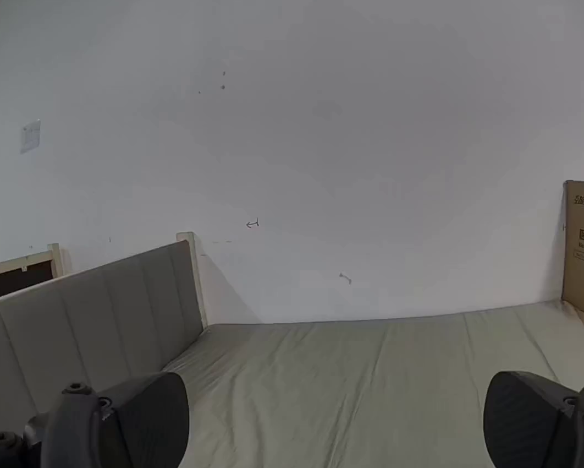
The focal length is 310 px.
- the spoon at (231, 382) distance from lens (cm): not visible
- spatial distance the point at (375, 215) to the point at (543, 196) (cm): 67.9
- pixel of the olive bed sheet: (378, 412)
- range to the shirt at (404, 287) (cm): no shirt visible
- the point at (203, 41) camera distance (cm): 111.9
